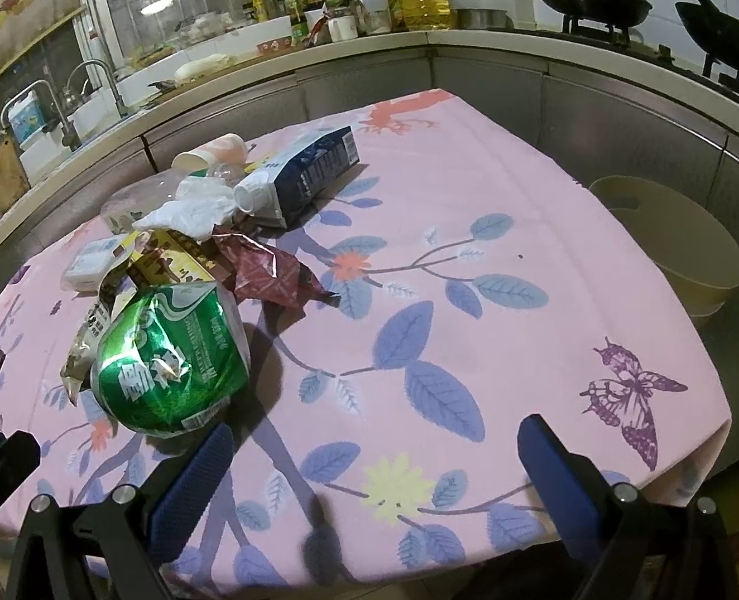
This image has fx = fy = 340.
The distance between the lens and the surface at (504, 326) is 179 mm.
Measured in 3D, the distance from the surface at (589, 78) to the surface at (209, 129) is 763 mm.
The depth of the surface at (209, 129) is 638 mm.
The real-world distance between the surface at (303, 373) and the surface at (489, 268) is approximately 130 mm.
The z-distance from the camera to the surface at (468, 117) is 386 mm.
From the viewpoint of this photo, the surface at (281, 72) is 630 mm away.
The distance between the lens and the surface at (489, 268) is 208 mm.
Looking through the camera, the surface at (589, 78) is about 407 mm away.
